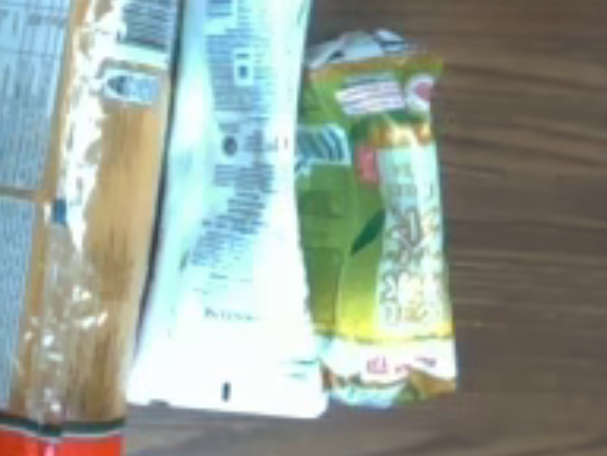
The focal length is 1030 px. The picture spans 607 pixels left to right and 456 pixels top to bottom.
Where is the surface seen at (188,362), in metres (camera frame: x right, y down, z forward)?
(-0.042, 0.047, 0.365)

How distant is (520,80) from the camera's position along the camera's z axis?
0.453m

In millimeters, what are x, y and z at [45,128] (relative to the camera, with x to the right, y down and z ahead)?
(-91, -35, 352)

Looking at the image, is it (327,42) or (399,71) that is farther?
(327,42)

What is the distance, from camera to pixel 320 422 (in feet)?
1.419

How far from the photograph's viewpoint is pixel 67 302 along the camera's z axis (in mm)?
359

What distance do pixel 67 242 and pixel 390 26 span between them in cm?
16.7

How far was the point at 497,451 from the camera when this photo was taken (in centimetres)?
45.9

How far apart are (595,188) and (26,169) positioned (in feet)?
0.822

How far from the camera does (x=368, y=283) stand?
0.382 m

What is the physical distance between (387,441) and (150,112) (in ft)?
0.571

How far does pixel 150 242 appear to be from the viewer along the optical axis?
384 mm

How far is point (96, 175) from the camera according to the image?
1.182 feet

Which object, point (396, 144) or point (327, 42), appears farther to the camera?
point (327, 42)

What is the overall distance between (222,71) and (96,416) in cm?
13.4

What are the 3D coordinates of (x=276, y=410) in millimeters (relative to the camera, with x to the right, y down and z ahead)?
(-11, 64, 368)

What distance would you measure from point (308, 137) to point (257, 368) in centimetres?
8.7

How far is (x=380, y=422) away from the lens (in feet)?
1.448

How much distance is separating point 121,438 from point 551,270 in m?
0.200

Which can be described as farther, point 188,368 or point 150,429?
point 150,429

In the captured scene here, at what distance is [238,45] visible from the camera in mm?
373
